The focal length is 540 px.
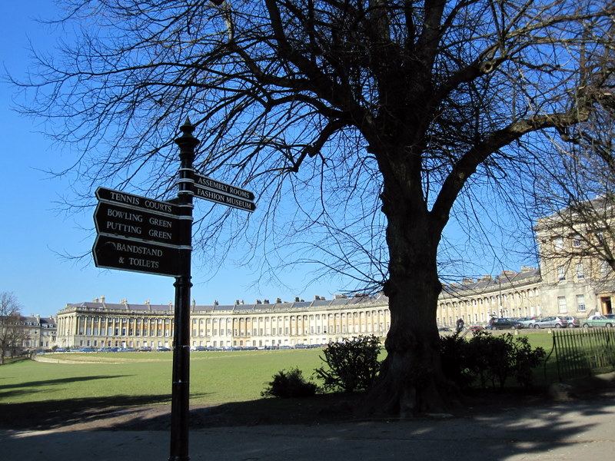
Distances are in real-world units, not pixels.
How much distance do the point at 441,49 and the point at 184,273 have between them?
6.20 m

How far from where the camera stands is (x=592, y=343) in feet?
46.4

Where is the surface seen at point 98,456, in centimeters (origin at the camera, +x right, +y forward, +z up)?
(-287, 739, -309)

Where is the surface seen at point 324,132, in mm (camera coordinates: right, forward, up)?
(324, 10609, 1924)

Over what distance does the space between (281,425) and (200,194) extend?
5.37 meters

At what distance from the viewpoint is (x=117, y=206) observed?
13.4 feet

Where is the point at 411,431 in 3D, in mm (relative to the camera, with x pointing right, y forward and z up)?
(1415, 7344, -2731)

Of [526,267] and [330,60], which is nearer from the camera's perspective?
[330,60]

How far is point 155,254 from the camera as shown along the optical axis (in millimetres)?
4234

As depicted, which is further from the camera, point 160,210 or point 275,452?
point 275,452

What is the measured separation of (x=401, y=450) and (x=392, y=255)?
403cm

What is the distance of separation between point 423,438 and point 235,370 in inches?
1033

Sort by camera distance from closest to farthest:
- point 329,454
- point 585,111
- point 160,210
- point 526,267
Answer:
1. point 160,210
2. point 329,454
3. point 585,111
4. point 526,267

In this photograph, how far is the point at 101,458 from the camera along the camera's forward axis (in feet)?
23.7

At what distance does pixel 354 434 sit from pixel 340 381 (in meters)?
6.12

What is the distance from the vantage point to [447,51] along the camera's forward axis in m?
8.93

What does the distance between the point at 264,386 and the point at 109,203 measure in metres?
16.4

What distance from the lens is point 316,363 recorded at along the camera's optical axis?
31.4m

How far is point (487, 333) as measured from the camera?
39.5 ft

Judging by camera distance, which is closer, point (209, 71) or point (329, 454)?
point (329, 454)

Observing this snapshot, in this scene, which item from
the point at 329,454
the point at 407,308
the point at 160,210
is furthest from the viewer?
the point at 407,308

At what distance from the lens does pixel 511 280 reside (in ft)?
37.9

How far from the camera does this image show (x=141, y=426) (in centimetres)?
998
